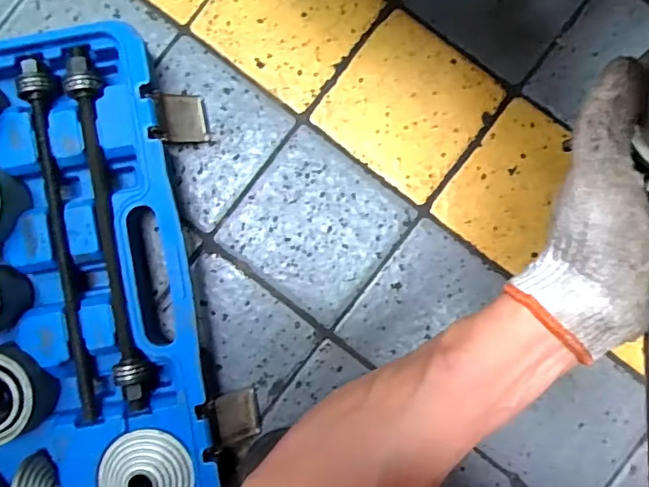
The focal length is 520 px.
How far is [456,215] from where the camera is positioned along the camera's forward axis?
54.2 centimetres

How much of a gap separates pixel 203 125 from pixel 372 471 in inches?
14.44

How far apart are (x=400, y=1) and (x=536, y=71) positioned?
155 mm

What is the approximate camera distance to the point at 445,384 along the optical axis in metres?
0.32

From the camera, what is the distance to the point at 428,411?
12.42 inches

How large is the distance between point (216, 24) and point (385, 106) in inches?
7.61

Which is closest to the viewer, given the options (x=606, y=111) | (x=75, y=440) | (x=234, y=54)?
(x=606, y=111)

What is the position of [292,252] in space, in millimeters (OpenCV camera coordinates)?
(-33, 9, 535)

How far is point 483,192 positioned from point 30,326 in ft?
1.52

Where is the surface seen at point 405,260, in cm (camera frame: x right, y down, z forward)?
(8.1, 1.7, 53.6)

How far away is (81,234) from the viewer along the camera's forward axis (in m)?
0.48

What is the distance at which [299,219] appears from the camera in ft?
1.75

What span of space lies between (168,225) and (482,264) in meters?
0.31

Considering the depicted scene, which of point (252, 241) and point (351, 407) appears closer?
point (351, 407)

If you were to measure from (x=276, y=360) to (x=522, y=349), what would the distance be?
28.2 centimetres

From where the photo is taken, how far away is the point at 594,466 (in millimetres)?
533

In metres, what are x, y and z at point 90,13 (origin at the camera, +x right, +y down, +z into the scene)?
(-0.239, -0.235, 0.524)

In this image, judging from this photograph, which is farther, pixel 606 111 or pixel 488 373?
pixel 488 373

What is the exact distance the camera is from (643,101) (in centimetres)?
27.5

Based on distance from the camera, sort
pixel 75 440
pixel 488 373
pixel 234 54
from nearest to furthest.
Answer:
pixel 488 373, pixel 75 440, pixel 234 54

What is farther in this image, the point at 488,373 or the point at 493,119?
the point at 493,119

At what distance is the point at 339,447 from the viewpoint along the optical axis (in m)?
0.31

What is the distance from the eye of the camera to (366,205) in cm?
53.7
